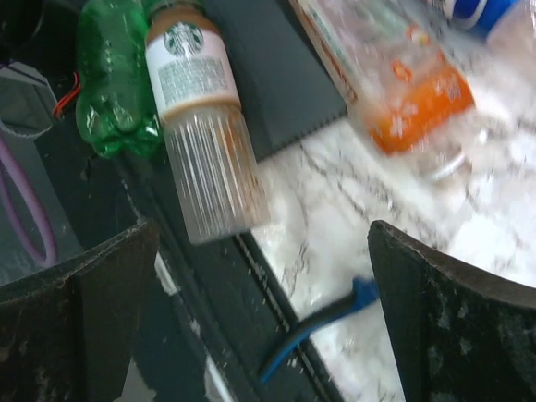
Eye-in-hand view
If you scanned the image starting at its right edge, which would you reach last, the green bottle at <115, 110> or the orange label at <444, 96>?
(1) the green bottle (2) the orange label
(1) the green bottle
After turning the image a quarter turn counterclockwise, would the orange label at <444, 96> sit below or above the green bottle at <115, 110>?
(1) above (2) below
(1) above
